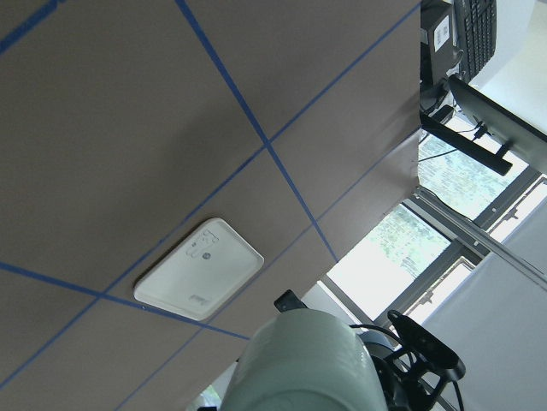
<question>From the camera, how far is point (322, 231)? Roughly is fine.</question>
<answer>114 centimeters</answer>
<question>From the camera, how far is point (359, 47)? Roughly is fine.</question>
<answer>72 centimeters</answer>
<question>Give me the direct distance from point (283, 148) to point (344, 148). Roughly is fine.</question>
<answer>21 centimeters</answer>
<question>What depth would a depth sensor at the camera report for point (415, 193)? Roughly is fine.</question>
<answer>142 centimeters</answer>
